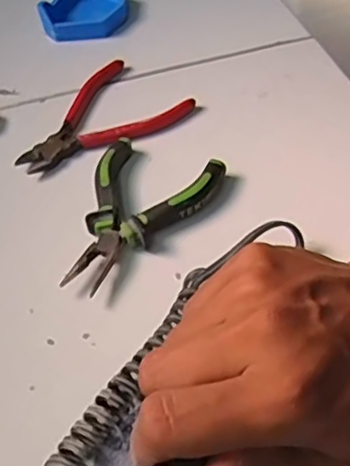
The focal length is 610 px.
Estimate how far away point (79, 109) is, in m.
0.442
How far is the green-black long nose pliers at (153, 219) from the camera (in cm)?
37.0
